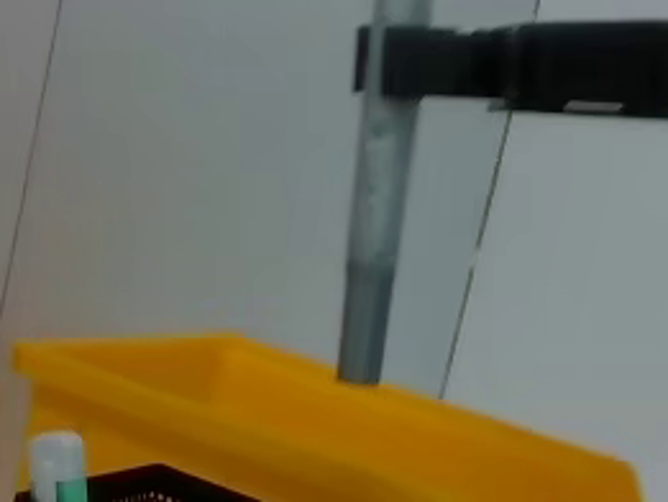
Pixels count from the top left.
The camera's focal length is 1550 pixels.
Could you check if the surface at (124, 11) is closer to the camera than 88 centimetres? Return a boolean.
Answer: True
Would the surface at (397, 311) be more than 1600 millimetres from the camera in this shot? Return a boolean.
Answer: False
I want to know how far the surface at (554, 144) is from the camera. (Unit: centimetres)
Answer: 93 centimetres.
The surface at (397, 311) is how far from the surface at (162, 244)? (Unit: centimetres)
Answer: 24 centimetres.
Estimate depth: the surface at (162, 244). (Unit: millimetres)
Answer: 689 millimetres.
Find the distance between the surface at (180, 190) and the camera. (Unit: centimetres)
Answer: 69 centimetres.
